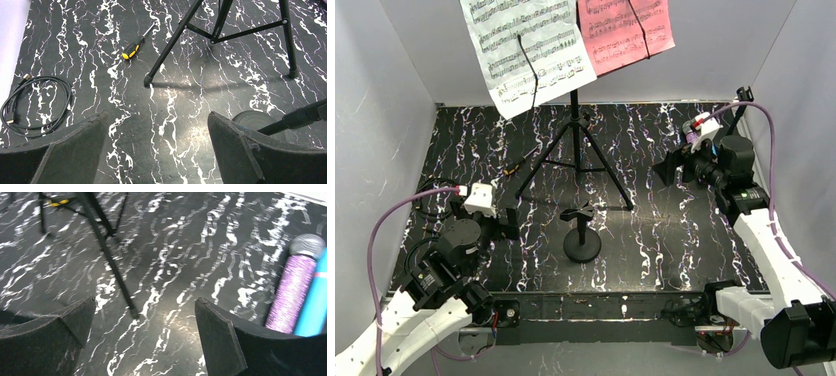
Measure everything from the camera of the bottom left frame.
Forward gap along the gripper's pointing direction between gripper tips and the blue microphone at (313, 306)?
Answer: 7.7 cm
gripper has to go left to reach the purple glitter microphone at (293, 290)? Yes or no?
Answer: No
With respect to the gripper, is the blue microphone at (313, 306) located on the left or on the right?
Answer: Right
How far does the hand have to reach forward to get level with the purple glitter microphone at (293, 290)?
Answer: 10.4 cm
